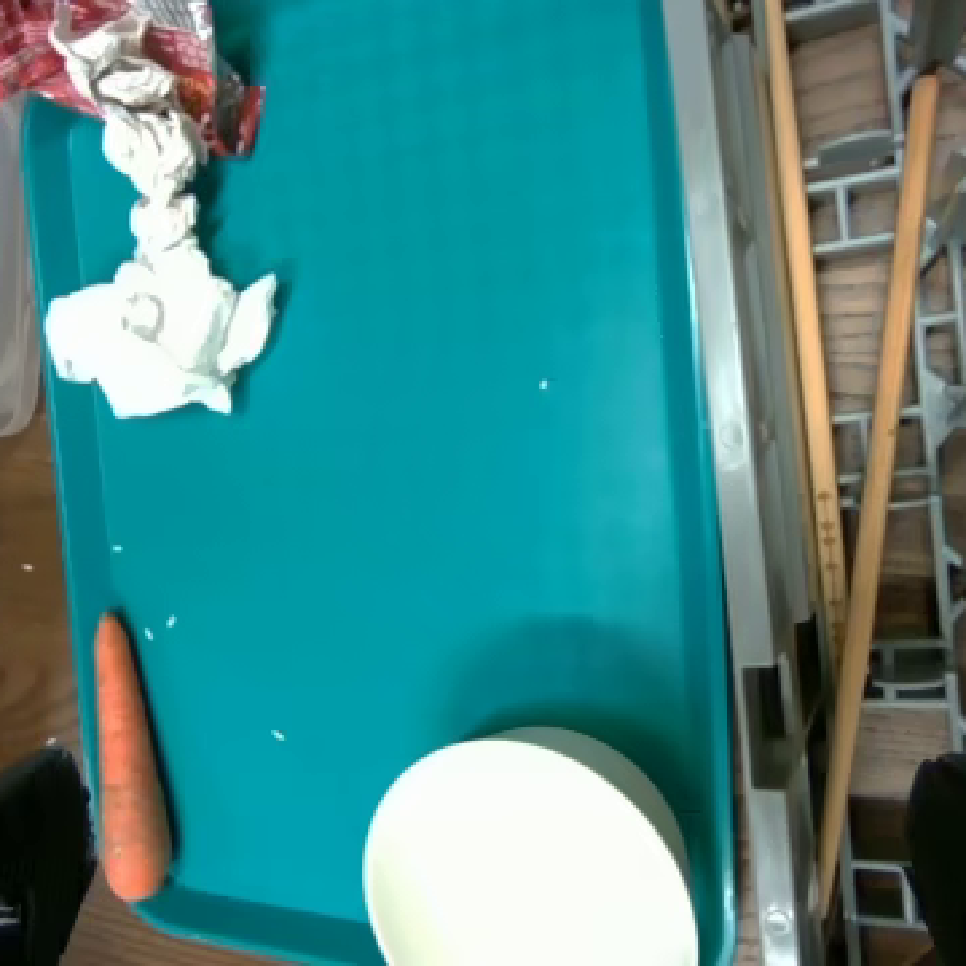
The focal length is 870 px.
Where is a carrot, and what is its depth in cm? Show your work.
Location: (135, 806)
Edges: (129, 639), (138, 899)
Apparent size = sqrt((138 - 129)^2 + (899 - 639)^2) = 260 px
Physical size: about 11.8 cm
Distance from the camera = focal length * physical size / apparent size = 870 * 11.8 / 260 = 39.5 cm
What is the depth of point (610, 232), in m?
0.307
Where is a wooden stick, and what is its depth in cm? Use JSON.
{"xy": [921, 124], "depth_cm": 24.6}
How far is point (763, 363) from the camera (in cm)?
21.7
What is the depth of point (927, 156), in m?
0.246
